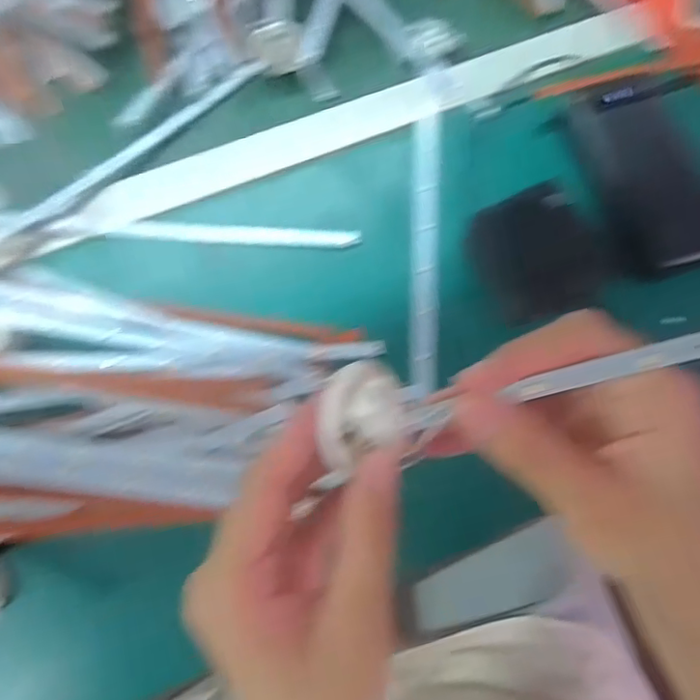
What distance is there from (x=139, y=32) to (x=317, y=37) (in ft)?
0.444

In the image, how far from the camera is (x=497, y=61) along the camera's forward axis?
1.542 ft

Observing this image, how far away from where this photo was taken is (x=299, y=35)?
0.465 metres

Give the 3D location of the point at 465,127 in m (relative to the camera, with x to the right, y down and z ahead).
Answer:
(0.087, -0.164, 0.443)

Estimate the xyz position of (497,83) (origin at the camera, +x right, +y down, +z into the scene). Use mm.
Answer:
(115, -203, 459)

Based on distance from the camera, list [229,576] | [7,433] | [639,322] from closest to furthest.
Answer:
[229,576] → [7,433] → [639,322]

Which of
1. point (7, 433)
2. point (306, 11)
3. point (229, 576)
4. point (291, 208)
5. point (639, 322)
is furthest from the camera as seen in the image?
point (306, 11)

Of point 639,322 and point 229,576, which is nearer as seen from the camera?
point 229,576

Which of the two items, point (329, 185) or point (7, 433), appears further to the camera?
point (329, 185)

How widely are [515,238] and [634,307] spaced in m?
0.095

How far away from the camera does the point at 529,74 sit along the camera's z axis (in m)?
0.463

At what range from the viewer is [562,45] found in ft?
1.568

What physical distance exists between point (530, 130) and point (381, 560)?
364mm

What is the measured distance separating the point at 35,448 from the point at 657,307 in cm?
41.2

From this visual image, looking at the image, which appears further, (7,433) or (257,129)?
(257,129)

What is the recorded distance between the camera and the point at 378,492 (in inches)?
7.04

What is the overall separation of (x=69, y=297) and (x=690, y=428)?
364mm

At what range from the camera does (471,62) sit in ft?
1.543

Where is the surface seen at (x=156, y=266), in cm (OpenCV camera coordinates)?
(-13.5, -5.6, 40.5)

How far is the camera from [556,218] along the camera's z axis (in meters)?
0.386

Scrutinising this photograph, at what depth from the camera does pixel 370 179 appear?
43.4 centimetres

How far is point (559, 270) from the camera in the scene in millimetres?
389

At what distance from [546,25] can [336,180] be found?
0.733 feet
